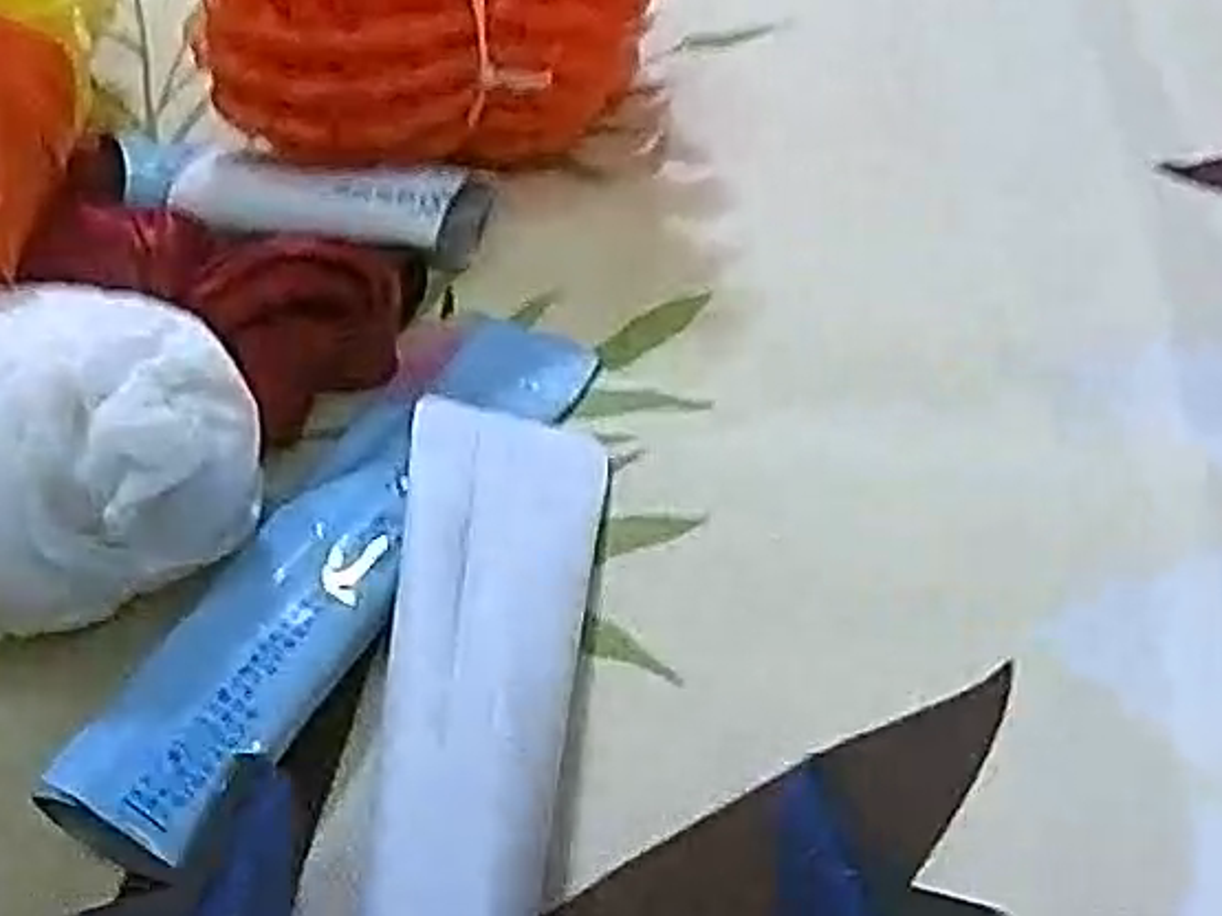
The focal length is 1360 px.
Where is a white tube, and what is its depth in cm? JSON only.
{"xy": [463, 800], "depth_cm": 12.2}
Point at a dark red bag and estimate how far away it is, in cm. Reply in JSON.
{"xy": [298, 315], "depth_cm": 16.1}
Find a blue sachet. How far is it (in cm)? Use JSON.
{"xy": [298, 635], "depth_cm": 13.9}
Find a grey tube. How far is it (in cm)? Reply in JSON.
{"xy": [320, 199], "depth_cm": 18.4}
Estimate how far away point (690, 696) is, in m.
0.143
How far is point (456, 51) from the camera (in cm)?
17.8
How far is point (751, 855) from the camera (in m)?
0.130
